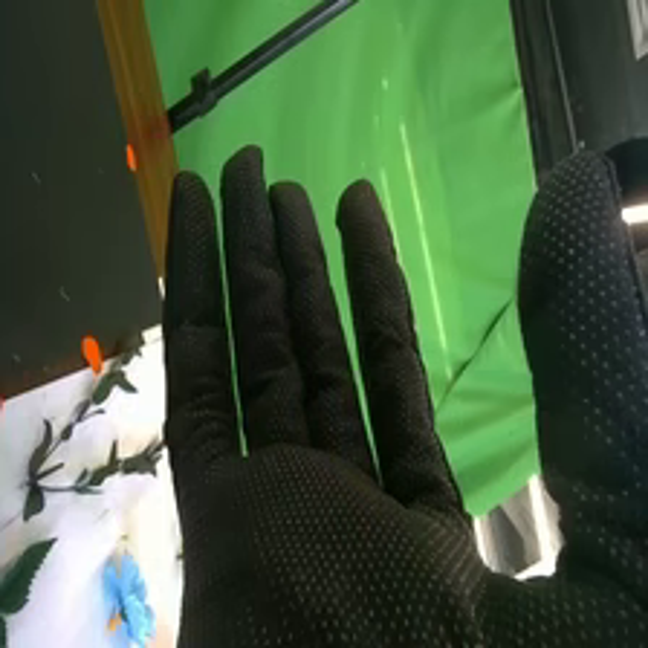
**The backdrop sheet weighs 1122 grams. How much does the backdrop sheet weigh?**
The backdrop sheet weighs 1122 grams.

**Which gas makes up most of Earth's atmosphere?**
Nitrogen makes up most of Earth's atmosphere.

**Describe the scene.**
A dark, glove-like hand with its fingers extended fills much of the view, in front of a bright sheet hung as a backdrop. A dark pole crosses near the top, and a dark panel stands to the left. At the lower left is a white surface with leaves and a flower on it.

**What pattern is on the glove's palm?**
The palm is covered with rows of small, light dots.

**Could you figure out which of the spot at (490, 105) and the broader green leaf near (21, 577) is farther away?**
the spot at (490, 105)

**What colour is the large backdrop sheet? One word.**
Green

